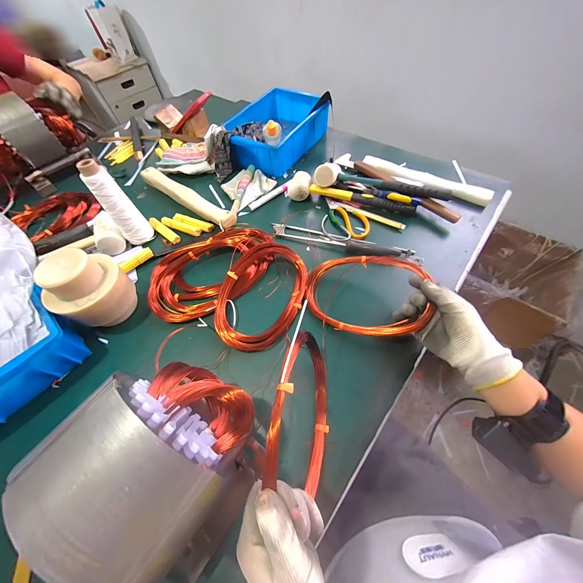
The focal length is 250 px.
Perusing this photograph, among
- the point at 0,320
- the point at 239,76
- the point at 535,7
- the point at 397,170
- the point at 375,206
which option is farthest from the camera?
the point at 239,76

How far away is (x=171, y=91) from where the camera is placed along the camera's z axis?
1.904 m

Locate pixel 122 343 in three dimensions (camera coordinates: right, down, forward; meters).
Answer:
(-0.296, 0.092, 0.432)

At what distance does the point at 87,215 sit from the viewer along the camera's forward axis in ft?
2.123

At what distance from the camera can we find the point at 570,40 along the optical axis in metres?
0.746

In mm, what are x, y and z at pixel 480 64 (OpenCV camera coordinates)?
(703, -845, 915)

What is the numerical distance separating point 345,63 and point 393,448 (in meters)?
1.485

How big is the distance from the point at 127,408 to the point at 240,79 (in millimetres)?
1824

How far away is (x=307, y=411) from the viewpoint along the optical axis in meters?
0.355

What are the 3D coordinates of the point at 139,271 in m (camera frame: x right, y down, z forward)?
(-0.316, -0.042, 0.513)

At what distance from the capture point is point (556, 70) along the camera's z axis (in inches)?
33.57

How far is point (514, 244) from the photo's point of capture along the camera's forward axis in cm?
96.9

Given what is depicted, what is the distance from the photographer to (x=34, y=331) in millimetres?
375

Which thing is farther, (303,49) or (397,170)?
(303,49)

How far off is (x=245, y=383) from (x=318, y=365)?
0.118m

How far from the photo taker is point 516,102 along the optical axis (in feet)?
3.576

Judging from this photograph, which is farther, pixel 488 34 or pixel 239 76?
pixel 239 76

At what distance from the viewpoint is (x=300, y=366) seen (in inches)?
14.87

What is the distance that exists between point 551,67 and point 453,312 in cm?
117.9

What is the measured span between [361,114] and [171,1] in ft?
4.167

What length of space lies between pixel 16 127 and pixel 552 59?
160.9 centimetres

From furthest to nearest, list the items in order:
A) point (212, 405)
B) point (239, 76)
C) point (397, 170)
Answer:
point (239, 76) → point (397, 170) → point (212, 405)

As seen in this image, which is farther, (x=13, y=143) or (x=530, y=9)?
(x=530, y=9)
